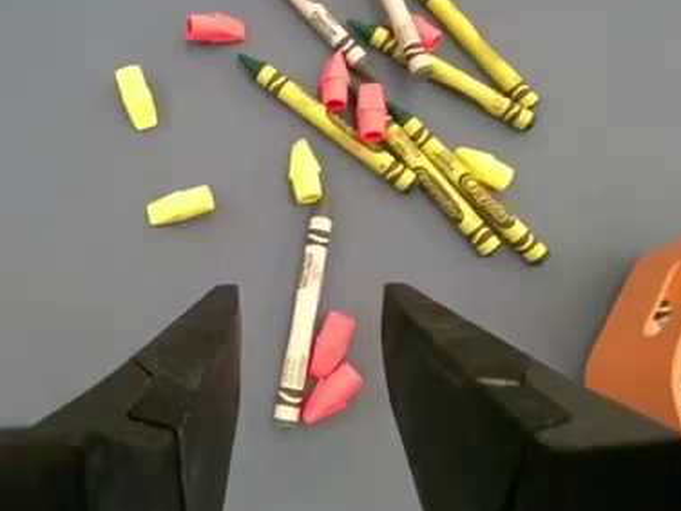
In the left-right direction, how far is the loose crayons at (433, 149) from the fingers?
right by 61 mm

